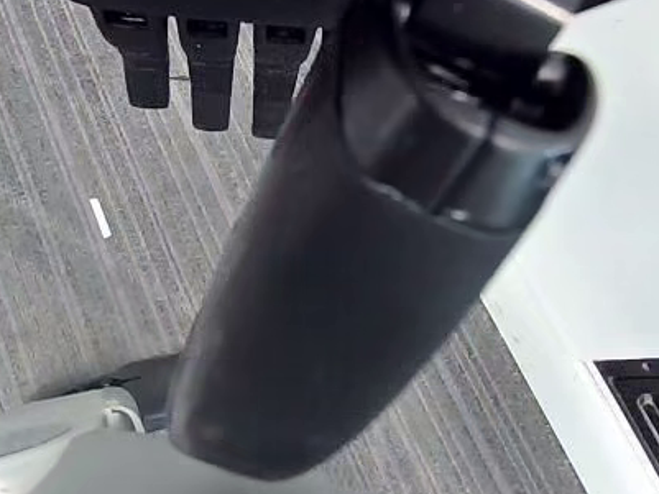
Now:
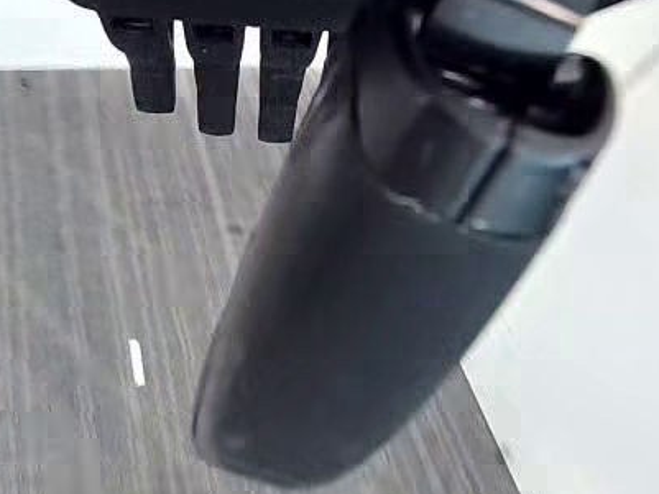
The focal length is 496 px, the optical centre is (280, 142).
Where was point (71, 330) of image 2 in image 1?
[25, 198]
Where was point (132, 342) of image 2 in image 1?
[92, 200]
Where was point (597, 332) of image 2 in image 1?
hidden
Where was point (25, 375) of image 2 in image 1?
out of view
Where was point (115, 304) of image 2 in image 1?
[67, 168]
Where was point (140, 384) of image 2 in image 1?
[107, 236]
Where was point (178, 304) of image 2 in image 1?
[132, 160]
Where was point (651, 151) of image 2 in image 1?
out of view
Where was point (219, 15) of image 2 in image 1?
on the gripper
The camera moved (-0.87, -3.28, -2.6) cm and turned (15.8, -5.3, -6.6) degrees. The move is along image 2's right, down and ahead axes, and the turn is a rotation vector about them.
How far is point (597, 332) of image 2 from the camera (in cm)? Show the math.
Same point in image 1: hidden, so can't triangulate
Depth ≈ 52.2 cm
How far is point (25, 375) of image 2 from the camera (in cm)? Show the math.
Same point in image 1: out of view, so can't triangulate
Depth ≈ 57.6 cm
